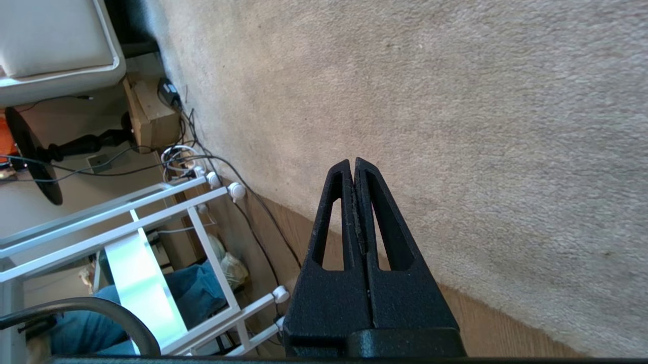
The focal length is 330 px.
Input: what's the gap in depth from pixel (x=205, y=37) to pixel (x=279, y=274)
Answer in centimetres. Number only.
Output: 23.7
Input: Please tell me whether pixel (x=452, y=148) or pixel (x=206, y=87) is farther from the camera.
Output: pixel (x=206, y=87)
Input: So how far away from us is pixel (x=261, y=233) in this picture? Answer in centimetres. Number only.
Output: 99.2
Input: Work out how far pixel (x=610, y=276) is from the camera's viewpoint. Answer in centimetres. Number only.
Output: 25.3
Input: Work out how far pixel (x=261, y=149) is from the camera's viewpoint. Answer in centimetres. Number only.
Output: 74.8
